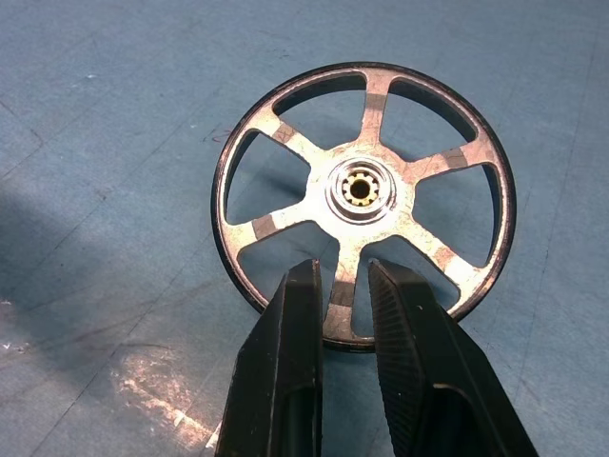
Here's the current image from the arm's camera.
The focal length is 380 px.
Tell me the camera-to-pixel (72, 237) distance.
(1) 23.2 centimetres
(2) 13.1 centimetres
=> 2
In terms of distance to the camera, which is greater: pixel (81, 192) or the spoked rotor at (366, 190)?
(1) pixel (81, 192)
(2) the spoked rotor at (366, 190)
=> 1
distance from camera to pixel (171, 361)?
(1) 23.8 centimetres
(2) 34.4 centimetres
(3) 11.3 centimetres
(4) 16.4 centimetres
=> 3
